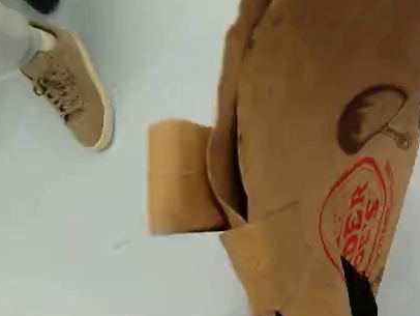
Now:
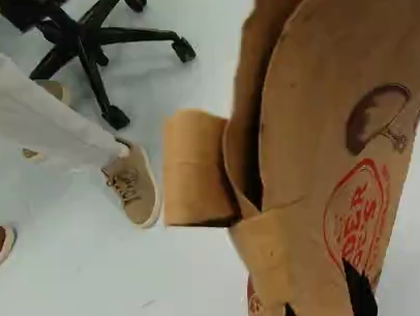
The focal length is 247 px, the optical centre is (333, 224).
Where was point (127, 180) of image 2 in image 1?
[60, 85]
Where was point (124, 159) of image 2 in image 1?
[49, 53]
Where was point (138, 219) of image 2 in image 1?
[87, 139]
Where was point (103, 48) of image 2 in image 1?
out of view
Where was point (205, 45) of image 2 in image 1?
out of view
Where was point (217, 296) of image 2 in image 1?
[198, 237]
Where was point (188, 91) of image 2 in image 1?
out of view
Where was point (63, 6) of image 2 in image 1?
out of view
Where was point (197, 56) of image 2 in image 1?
out of view
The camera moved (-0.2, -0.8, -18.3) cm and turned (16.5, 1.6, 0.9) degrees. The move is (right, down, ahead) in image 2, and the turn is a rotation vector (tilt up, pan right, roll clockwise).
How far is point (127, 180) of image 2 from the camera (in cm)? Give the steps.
In image 1: (60, 85)
Lens distortion: too large to triangulate
Depth: about 76.0 cm
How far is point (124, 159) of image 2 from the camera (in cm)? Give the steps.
In image 1: (49, 53)
Lens distortion: too large to triangulate
Depth: about 77.2 cm
